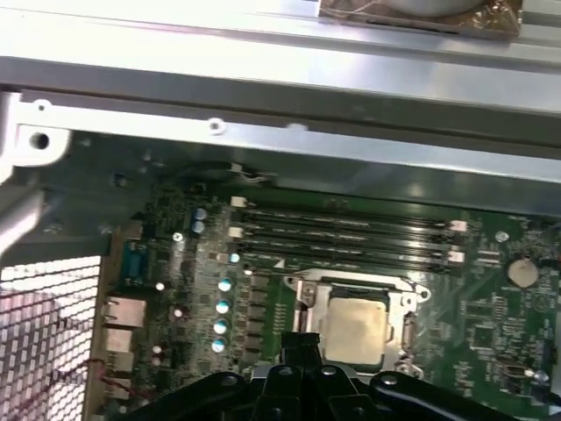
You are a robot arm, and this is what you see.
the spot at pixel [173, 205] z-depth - 24.6 cm.
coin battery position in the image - [522, 272]
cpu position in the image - [355, 325]
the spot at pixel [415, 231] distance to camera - 24.3 cm.
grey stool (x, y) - Grey stool not found.
